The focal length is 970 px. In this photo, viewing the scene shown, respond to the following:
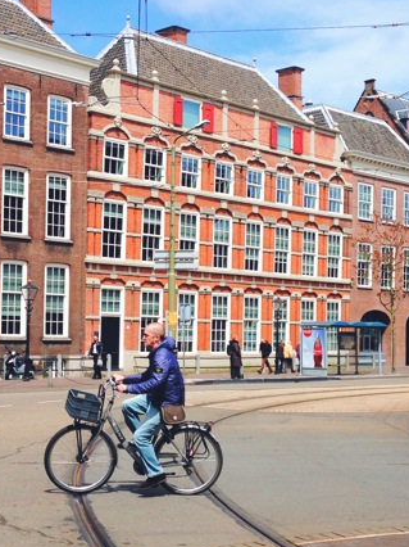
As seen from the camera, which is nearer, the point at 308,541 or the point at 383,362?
the point at 308,541

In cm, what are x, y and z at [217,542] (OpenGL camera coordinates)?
(10, -216, -785)

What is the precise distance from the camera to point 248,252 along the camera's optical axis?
45.6m

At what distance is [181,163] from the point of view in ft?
138

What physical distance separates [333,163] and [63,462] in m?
42.5

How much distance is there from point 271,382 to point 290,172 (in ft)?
50.7

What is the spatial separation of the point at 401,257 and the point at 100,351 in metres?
24.3

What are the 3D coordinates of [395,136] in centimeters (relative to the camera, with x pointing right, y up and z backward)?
(1137, 816, -5868)

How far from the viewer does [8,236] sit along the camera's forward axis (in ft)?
112

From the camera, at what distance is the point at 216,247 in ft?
144

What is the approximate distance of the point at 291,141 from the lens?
159 feet

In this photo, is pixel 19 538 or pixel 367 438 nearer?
pixel 19 538

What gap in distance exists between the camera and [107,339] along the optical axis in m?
38.4

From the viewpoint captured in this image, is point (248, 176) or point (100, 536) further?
point (248, 176)

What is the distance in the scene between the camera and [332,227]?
5092 cm

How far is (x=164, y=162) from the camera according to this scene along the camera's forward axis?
135 ft

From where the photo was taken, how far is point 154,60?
41902mm

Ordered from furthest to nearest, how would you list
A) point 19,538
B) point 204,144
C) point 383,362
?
point 383,362, point 204,144, point 19,538

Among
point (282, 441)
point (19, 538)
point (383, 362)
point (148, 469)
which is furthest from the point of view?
point (383, 362)

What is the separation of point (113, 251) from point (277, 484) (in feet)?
93.7

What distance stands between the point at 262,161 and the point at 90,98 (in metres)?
10.9

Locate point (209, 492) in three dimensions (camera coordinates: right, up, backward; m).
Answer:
(0.05, -2.27, -10.10)

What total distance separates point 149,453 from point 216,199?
112 ft
